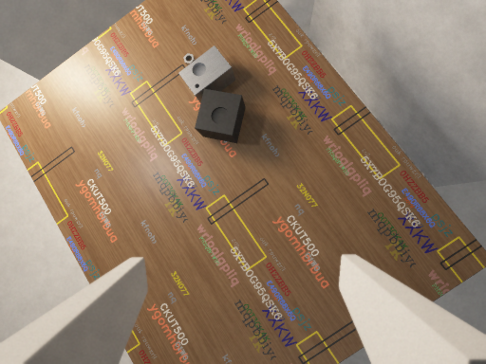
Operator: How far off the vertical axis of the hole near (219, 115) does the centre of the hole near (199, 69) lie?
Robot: 4 inches.
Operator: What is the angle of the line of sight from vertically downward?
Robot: 9°.
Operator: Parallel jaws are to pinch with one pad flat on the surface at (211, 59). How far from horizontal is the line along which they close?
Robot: 90°.
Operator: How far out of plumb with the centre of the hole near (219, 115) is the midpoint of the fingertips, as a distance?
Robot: 8 inches.
